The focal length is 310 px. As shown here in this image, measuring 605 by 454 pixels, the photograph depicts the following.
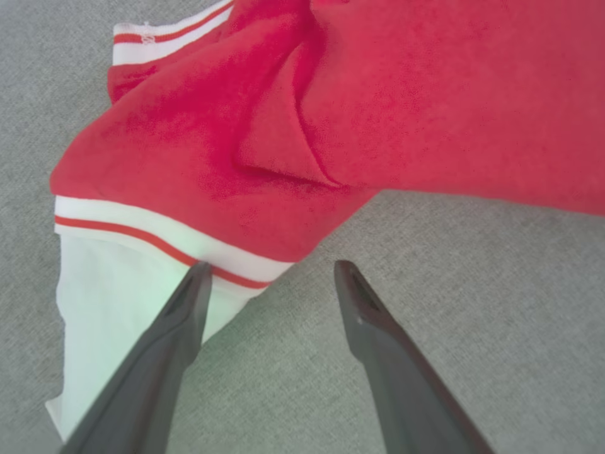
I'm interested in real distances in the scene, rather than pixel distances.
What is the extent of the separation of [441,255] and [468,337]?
4.3 centimetres

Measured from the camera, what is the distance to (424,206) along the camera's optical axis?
0.158 meters

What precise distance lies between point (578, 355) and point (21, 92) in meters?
0.328

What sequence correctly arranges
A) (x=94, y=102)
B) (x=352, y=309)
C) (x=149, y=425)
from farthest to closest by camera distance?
(x=94, y=102), (x=352, y=309), (x=149, y=425)

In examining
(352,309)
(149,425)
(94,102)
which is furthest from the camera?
(94,102)

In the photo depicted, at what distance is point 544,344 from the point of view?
162 millimetres

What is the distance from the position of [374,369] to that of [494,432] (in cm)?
14.0

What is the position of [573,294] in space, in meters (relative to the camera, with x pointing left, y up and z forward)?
(-0.135, -0.034, 0.161)

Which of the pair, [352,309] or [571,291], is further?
[571,291]

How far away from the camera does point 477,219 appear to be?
159 millimetres

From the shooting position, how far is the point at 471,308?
16.0 cm

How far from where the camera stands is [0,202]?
0.511 ft

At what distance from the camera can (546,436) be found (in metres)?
0.167

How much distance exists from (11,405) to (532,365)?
29.1cm

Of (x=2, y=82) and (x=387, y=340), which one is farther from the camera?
(x=2, y=82)

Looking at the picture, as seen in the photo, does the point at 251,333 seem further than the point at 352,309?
Yes

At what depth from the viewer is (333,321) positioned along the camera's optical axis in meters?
0.160

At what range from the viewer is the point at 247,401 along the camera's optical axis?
162mm

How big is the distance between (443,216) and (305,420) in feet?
0.410

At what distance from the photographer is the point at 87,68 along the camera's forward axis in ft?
0.495

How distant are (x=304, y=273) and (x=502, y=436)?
5.23 inches

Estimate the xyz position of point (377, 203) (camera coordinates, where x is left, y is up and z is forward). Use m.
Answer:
(-0.037, 0.012, 0.158)

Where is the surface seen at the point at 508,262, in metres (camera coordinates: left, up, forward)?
(-0.101, -0.018, 0.160)
